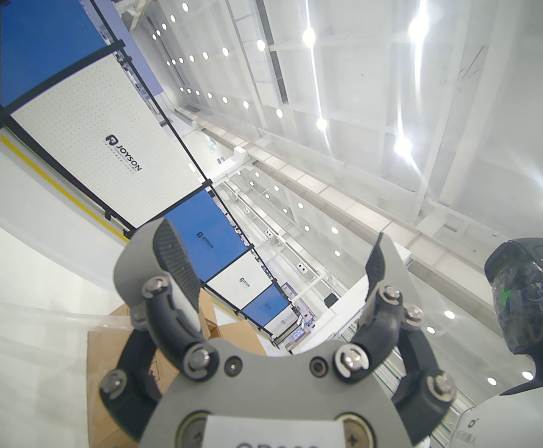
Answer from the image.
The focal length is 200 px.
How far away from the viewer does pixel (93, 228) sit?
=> 1.81 m
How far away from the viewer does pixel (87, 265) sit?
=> 1.44 m
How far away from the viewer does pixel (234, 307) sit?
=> 4.26 m
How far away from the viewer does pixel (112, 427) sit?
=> 0.28 m
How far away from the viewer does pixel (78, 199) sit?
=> 1.83 m
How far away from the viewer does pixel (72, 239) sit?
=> 1.47 m
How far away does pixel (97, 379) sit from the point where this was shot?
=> 0.33 m
